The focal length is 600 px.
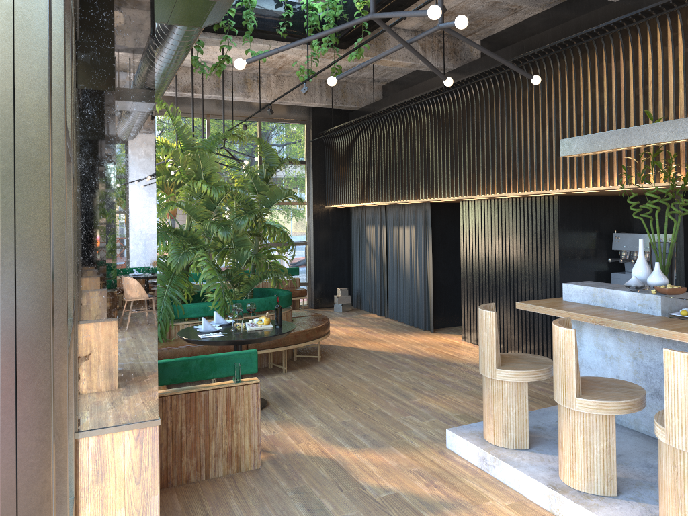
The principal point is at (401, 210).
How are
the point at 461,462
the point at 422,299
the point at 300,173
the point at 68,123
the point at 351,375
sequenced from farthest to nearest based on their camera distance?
the point at 300,173, the point at 422,299, the point at 351,375, the point at 461,462, the point at 68,123

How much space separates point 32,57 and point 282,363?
6751mm

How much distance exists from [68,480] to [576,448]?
2.73 meters

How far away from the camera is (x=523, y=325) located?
741 centimetres

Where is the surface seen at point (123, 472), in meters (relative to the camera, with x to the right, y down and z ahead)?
(-1.39, 1.32, 2.99)

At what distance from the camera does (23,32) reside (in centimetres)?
113

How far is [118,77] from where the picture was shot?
3.02 metres

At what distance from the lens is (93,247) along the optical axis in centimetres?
295

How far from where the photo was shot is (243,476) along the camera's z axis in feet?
13.8

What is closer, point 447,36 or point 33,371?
point 33,371

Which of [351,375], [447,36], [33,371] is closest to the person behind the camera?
[33,371]

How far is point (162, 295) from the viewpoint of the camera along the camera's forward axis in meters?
6.67

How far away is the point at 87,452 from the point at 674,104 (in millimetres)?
4737

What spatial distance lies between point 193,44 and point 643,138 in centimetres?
431

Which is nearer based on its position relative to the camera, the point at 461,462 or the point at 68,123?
the point at 68,123

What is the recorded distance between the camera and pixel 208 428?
4.15 meters

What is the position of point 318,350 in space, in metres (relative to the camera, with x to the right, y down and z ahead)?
(-1.04, 1.76, 7.51)

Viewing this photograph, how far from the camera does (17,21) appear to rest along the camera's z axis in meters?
1.12

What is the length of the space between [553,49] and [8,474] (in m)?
5.85

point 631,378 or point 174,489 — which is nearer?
point 174,489

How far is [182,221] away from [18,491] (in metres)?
10.4

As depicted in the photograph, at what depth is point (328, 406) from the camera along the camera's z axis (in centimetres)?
572

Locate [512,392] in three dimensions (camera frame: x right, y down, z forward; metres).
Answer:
(0.79, 1.29, 4.22)
